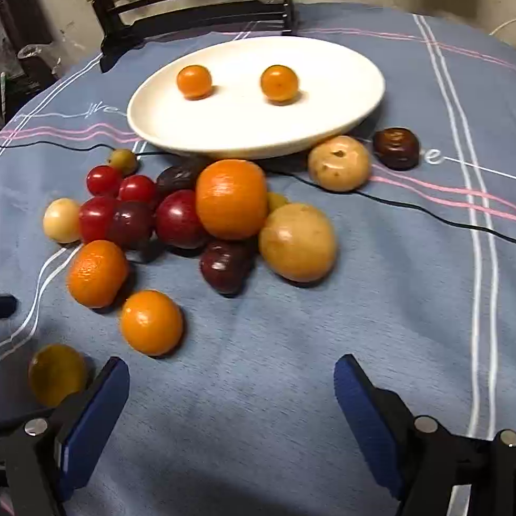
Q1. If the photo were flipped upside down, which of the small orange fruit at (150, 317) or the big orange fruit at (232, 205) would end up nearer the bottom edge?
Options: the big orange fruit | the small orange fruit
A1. the big orange fruit

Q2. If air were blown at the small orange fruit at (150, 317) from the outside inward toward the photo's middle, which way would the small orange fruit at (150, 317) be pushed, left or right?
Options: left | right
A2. right

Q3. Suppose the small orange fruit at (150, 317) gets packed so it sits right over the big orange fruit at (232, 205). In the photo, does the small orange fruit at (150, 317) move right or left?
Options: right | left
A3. right

